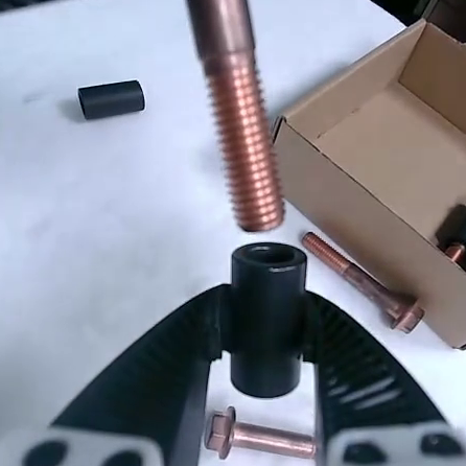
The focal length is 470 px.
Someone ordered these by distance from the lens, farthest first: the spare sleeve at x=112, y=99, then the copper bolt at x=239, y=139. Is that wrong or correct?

correct

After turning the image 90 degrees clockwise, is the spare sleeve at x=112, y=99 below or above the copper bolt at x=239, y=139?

above

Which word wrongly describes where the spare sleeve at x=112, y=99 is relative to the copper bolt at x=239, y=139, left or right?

right

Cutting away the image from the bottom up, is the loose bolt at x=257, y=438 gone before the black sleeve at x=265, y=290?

yes

